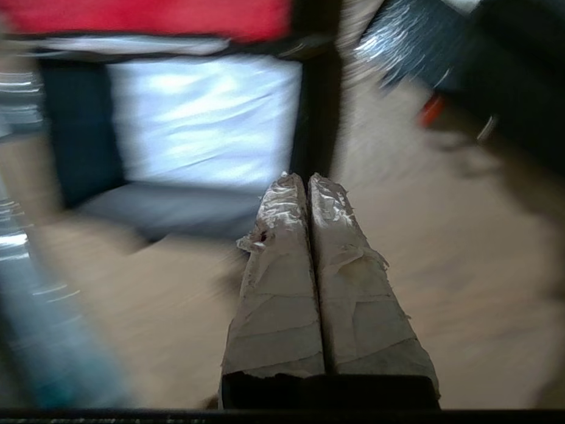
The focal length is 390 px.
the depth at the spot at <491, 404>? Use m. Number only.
0.577

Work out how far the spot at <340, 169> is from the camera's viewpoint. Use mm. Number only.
531

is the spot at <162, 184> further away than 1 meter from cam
Nope.

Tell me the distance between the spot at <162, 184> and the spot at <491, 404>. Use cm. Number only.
57.5

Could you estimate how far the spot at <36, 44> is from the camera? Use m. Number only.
0.409

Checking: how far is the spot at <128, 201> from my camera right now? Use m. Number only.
0.494

